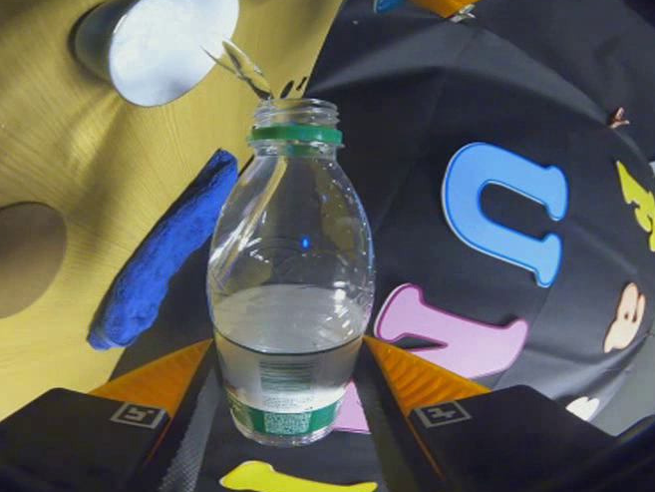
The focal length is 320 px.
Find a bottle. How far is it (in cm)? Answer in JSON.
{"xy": [292, 248], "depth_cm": 9.8}
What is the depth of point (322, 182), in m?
0.102
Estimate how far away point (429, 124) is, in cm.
45.3
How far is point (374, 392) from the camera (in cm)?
9.9
